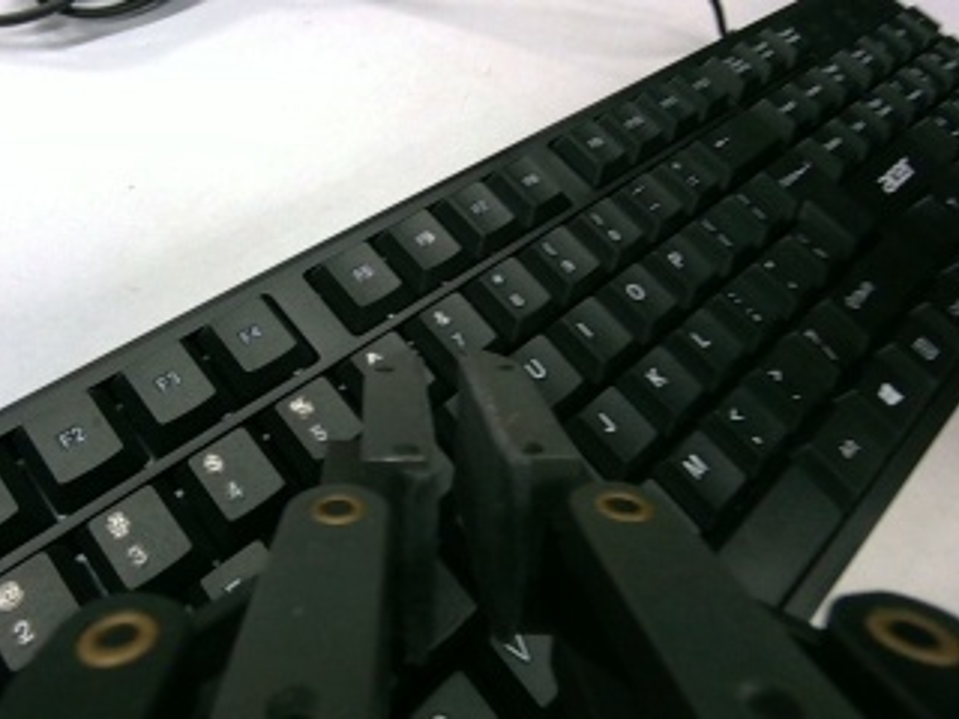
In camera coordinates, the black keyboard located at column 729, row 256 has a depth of 17.2 centimeters.
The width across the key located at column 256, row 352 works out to 1.6 centimeters.
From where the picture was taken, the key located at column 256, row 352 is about 12.9 centimeters away.
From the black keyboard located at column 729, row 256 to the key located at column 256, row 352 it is 12.7 centimeters.
